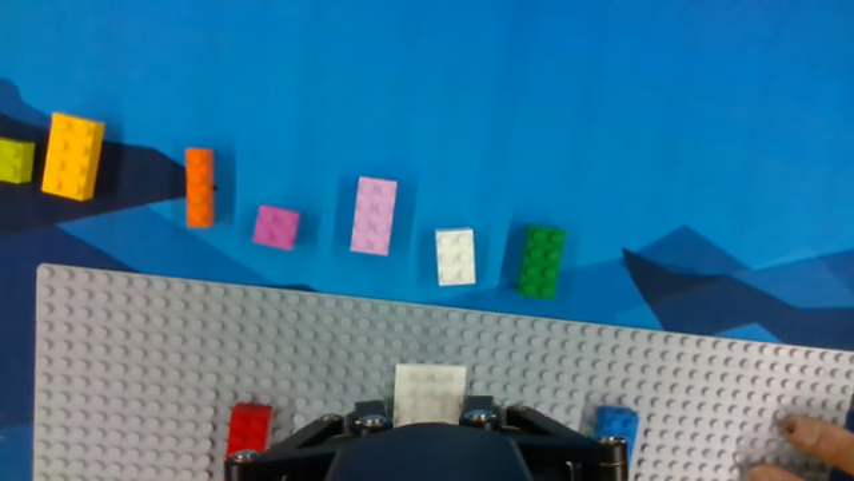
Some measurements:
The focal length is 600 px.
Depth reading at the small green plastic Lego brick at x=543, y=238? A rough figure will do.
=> 0.26 m.
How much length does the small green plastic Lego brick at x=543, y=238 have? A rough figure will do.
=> 0.03 m.
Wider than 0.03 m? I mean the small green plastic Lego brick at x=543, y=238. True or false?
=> False.
